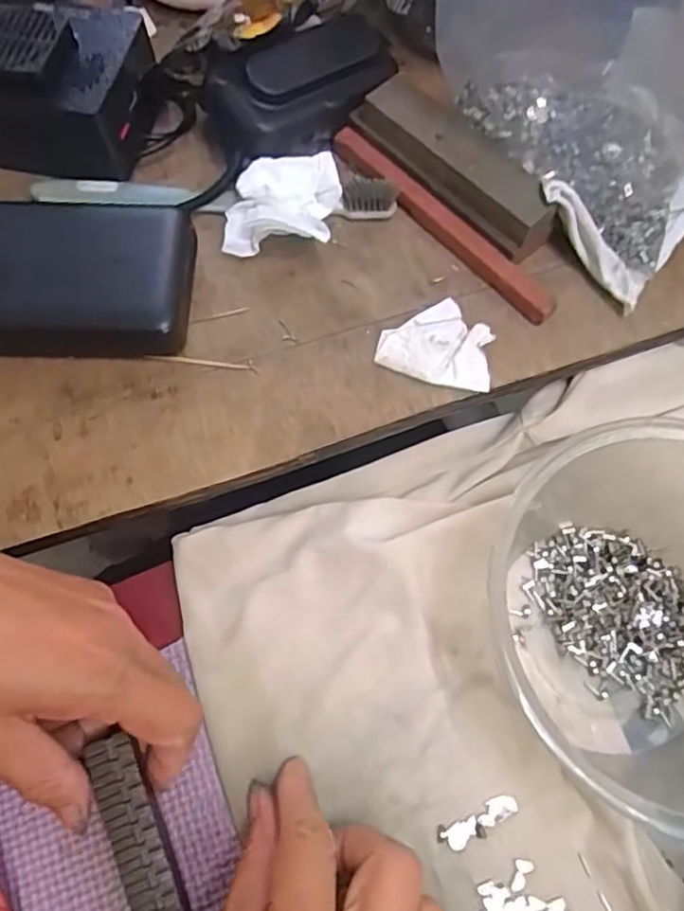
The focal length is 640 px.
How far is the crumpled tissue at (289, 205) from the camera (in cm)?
31.6
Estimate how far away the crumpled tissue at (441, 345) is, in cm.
30.3
